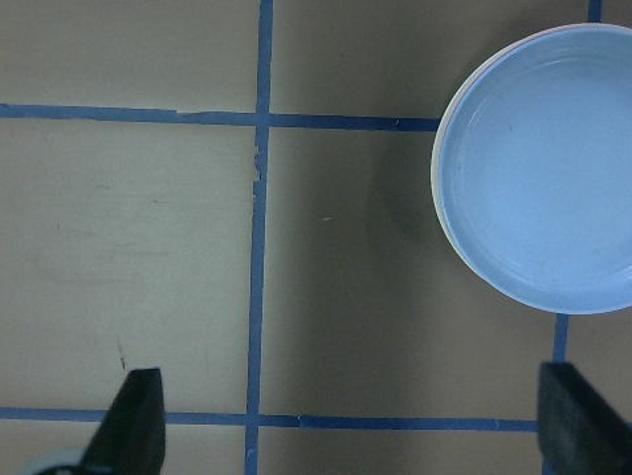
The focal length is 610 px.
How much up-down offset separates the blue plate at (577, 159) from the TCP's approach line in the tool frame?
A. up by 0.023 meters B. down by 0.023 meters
A.
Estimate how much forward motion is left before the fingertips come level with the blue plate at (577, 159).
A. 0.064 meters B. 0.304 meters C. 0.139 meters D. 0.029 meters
B.
